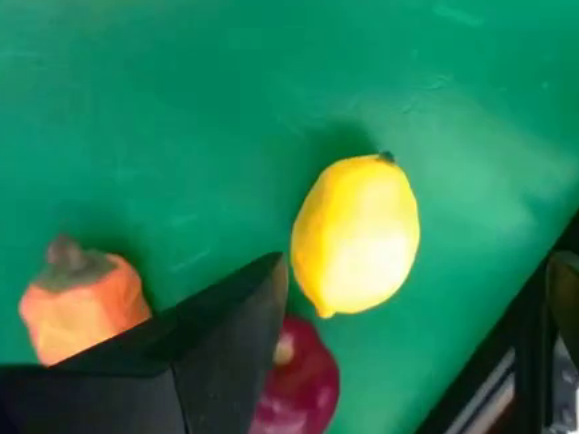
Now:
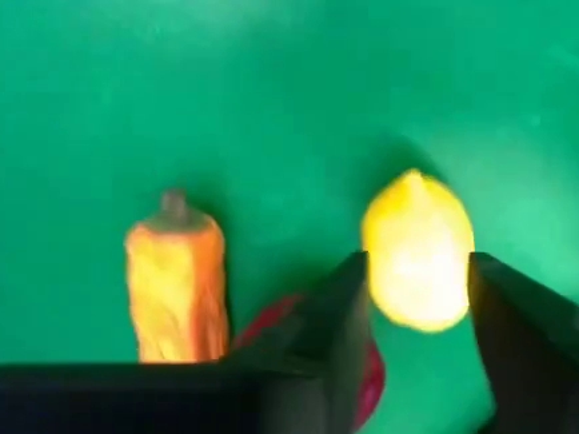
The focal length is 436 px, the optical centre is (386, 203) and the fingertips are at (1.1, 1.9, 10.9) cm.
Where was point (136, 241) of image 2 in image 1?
[34, 306]
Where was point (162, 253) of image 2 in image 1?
[64, 312]
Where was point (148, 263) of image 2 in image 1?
[52, 328]
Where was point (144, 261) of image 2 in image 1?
[47, 326]
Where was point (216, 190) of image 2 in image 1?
[117, 222]
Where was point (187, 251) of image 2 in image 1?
[93, 301]
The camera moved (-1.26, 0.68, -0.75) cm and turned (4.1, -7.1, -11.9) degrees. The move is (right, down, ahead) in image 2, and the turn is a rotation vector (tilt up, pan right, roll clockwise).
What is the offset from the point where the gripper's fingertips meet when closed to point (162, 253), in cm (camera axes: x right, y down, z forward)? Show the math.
Same point in image 1: (64, 312)
Lens distortion: small
Without the rotation = (64, 312) rotated by (-4.1, 7.1, 11.9) degrees = (120, 276)
Parallax in x = 120 - 162 = -42 px
Pixels from centre = 120 - 386 = -266 px
Depth = (focal length × move right - pixels from centre × move ahead) / parallax = (436 × (-1.26) - (-266) × (-0.75)) / (-42) = (-549.36 - 199.5) / (-42) = -748.86 / (-42) = 17.8 cm
Right of the camera ≈ -9.3 cm
Down from the camera ≈ 2.0 cm
Offset = (right, down, depth) - fingertips = (-9.3, 2.0, 17.8) - (1.1, 1.9, 10.9) = (-10.4, 0.1, 6.9) cm
Between the fingers? no
